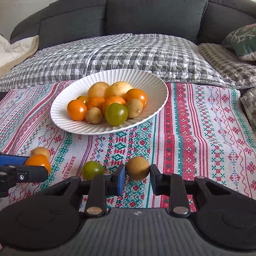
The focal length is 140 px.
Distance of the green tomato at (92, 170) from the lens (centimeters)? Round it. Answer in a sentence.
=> The green tomato at (92, 170) has a depth from the camera of 16 centimeters.
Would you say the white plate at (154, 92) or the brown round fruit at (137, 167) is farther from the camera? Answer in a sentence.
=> Looking at the white plate at (154, 92) and the brown round fruit at (137, 167), the one further back is the white plate.
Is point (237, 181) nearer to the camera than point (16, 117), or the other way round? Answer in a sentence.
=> Between point (237, 181) and point (16, 117), the nearer to the camera turns out to be point (237, 181).
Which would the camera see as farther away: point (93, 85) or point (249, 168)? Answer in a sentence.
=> Of point (93, 85) and point (249, 168), the more distant from the viewpoint is point (93, 85).
